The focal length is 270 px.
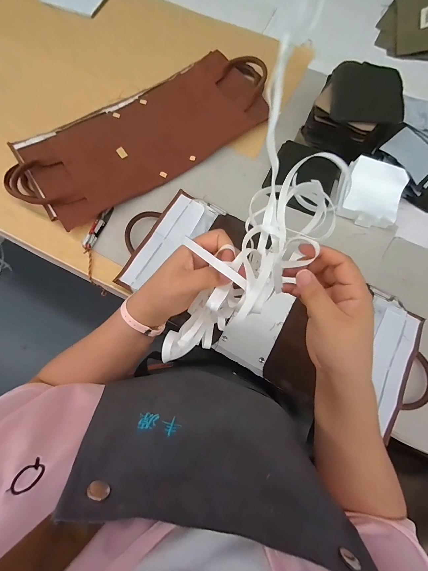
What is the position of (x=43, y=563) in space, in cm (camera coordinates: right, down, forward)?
(-9.0, 14.6, 13.9)

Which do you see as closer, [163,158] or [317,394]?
[317,394]

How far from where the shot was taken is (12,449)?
0.182 m

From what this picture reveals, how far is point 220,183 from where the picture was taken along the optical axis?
566 millimetres

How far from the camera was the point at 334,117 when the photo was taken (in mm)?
523

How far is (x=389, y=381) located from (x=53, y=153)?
78.1 centimetres

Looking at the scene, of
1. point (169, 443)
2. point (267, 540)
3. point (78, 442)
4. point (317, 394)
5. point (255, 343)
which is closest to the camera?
point (267, 540)

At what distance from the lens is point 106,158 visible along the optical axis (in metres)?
0.578

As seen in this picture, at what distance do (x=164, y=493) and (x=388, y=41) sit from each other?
108.5 cm

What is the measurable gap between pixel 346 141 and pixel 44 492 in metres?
0.684

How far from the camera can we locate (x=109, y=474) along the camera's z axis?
0.185m

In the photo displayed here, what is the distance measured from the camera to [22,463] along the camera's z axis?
0.178 m

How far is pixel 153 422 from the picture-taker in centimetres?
23.1

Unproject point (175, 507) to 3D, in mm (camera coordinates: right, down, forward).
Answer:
(-25, 148, 177)

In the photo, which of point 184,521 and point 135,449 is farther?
point 135,449

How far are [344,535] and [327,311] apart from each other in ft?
0.569

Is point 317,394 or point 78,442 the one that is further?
point 317,394

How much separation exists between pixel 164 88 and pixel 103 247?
0.429 metres

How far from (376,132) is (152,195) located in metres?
0.485

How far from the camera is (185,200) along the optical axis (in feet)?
1.792

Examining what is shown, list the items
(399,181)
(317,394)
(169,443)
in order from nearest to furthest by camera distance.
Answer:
1. (169,443)
2. (317,394)
3. (399,181)

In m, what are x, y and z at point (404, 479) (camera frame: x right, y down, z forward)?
(0.460, 0.468, 0.641)

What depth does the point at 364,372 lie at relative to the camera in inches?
9.59
